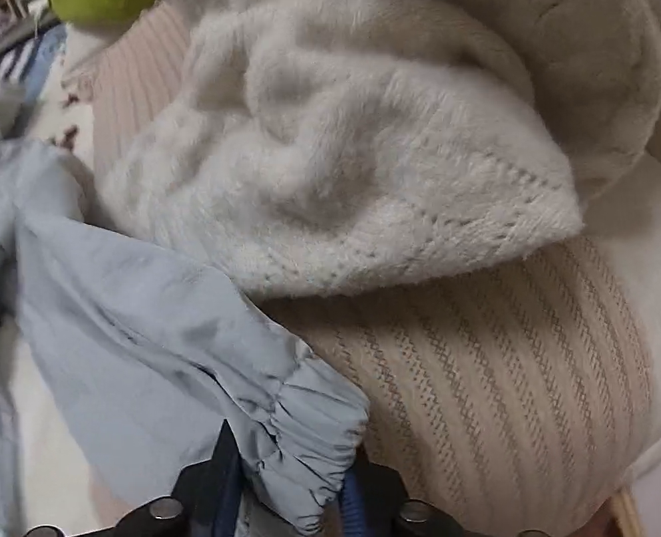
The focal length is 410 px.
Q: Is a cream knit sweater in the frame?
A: yes
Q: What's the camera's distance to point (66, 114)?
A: approximately 480 millimeters
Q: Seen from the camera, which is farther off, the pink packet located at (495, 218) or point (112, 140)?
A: This image doesn't seem to have a pink packet in it.
